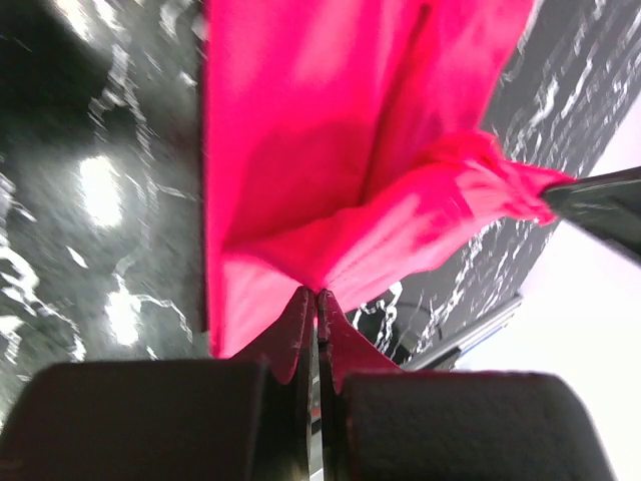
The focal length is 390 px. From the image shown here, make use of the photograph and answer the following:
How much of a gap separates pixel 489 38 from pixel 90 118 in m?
0.225

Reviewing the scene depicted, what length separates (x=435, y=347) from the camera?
0.572 metres

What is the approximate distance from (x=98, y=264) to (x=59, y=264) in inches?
0.59

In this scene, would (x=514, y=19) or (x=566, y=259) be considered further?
(x=566, y=259)

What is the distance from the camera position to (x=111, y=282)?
0.181m

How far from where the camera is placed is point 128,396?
0.104 feet

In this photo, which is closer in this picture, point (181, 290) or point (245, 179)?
point (245, 179)

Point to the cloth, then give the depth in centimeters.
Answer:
[300,130], 19.4 centimeters

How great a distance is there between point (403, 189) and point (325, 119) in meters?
0.054

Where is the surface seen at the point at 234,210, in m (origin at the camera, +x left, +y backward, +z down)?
(0.044, -0.196, -0.017)

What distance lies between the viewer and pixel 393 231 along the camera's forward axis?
203 mm

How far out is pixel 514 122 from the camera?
334 mm

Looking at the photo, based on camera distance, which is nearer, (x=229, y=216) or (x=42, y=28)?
(x=42, y=28)

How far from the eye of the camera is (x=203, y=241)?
7.94 inches

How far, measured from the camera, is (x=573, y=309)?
0.686 m

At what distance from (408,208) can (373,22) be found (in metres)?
0.091

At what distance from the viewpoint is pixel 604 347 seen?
0.663 m

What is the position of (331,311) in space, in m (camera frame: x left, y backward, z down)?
(-0.003, -0.112, 0.019)
